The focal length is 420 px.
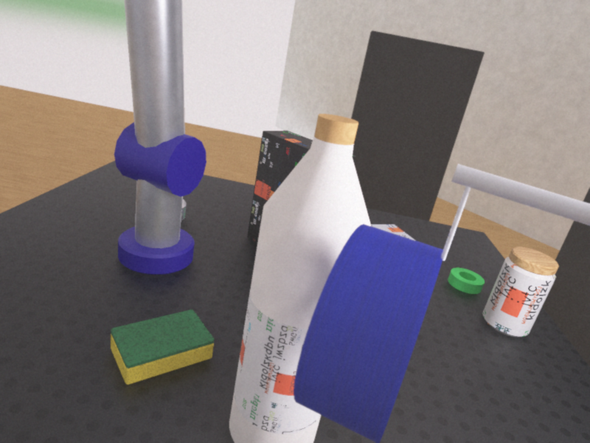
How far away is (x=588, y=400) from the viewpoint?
0.546 metres

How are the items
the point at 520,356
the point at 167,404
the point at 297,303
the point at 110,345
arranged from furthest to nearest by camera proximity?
the point at 520,356 → the point at 110,345 → the point at 167,404 → the point at 297,303

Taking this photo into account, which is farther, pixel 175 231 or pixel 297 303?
pixel 175 231

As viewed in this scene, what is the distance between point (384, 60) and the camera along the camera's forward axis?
2106 mm

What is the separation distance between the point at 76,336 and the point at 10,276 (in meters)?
0.165

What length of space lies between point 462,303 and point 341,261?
589mm

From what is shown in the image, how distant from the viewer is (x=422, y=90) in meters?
2.138

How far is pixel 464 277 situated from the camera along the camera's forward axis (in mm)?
800

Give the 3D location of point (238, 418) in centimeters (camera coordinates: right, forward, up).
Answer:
(-5.2, 38.7, -18.2)

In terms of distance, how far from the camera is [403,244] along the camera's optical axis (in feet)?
0.734

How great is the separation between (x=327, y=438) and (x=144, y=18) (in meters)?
0.511

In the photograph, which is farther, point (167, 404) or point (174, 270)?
point (174, 270)

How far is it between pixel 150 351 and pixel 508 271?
51.8 centimetres

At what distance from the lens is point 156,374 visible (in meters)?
0.454

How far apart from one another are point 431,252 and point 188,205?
0.746 m

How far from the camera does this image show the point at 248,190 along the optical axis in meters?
1.059

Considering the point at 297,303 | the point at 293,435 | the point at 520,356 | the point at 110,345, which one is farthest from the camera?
the point at 520,356

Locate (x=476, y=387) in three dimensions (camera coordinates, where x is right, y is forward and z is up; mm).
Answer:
(230, 531, -211)

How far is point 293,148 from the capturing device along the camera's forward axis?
686 millimetres

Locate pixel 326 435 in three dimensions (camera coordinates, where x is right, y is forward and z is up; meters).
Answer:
(0.032, 0.424, -0.218)

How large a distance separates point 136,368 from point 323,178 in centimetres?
29.4

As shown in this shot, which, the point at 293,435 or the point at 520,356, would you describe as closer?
the point at 293,435

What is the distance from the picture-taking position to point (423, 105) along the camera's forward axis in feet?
7.104
